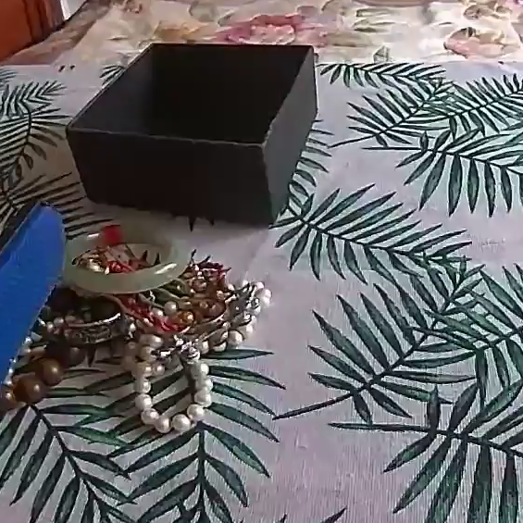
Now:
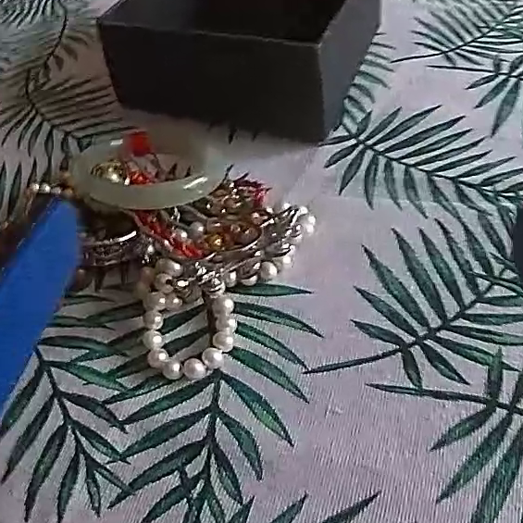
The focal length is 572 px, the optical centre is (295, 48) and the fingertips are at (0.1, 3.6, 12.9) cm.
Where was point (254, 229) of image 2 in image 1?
[219, 304]
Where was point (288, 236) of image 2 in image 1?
[249, 308]
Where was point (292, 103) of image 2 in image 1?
[243, 194]
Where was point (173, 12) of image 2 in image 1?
[131, 115]
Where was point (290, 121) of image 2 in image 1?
[242, 210]
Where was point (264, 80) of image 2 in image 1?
[217, 176]
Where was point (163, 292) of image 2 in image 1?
[148, 361]
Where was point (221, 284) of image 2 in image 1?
[197, 352]
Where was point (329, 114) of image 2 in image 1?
[275, 200]
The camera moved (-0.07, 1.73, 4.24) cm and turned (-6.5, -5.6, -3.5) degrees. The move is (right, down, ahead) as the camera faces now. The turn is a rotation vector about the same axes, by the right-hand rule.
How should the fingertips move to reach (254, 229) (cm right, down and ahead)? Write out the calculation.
Same point in image 1: (219, 304)
Lens distortion: too large to triangulate
Estimated depth: about 22.4 cm
Right of the camera: about -1.7 cm
Down from the camera: about 7.4 cm
Offset = (right, down, depth) - fingertips = (-1.7, 7.4, 22.4) - (0.1, 3.6, 12.9) = (-1.8, 3.8, 9.5) cm
Is that point where the fingertips would close? no
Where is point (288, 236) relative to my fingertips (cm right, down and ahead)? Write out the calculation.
Same point in image 1: (249, 308)
Lens distortion: too large to triangulate
Estimated depth: about 22.3 cm
Right of the camera: about -0.3 cm
Down from the camera: about 7.6 cm
Offset = (right, down, depth) - fingertips = (-0.3, 7.6, 22.3) - (0.1, 3.6, 12.9) = (-0.4, 4.0, 9.4) cm
Is that point where the fingertips would close? no
